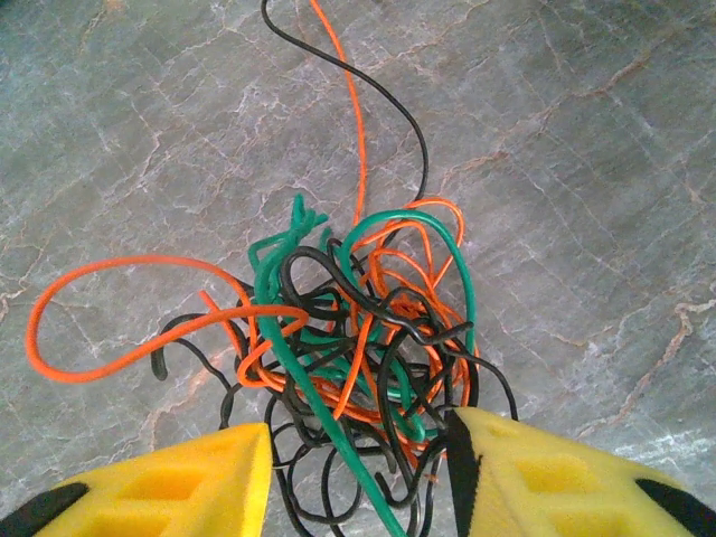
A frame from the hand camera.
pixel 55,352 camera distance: 19.9cm
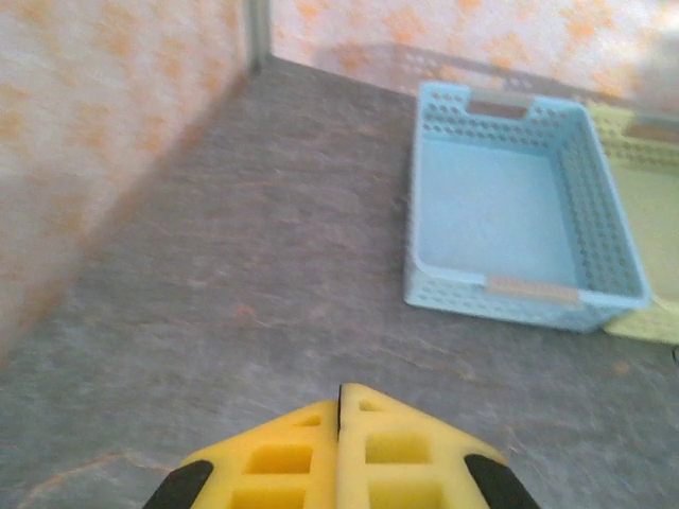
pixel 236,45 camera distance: 61.9cm
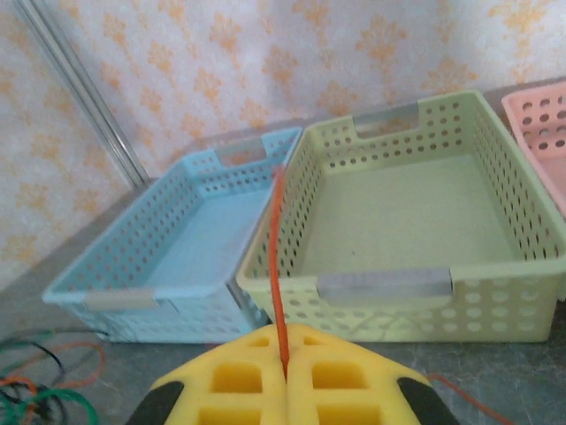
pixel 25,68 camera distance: 60.2cm
